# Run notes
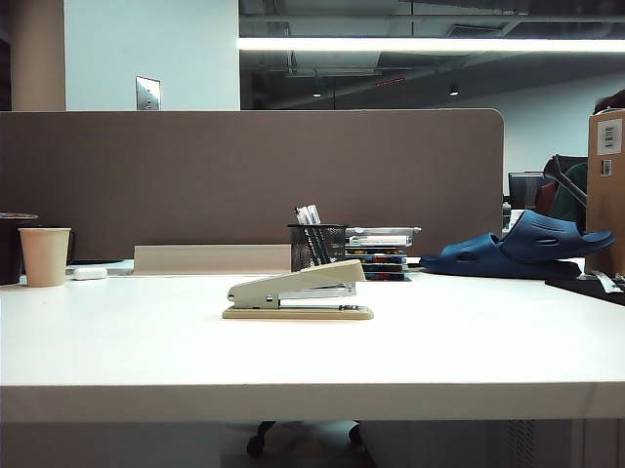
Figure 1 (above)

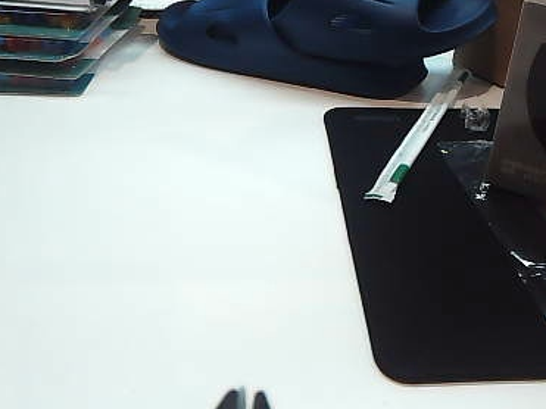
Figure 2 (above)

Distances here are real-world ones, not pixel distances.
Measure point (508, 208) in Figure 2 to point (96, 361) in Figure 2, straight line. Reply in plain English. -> Estimated: 25.6 cm.
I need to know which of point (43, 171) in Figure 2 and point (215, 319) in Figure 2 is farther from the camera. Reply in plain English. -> Point (43, 171) in Figure 2 sits farther back.
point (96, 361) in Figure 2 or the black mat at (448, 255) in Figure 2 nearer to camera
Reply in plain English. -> Point (96, 361) in Figure 2, it seems.
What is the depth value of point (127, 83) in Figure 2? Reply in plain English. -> Maybe 58.8 cm.
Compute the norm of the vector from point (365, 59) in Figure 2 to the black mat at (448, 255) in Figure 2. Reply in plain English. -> roughly 23.0 cm
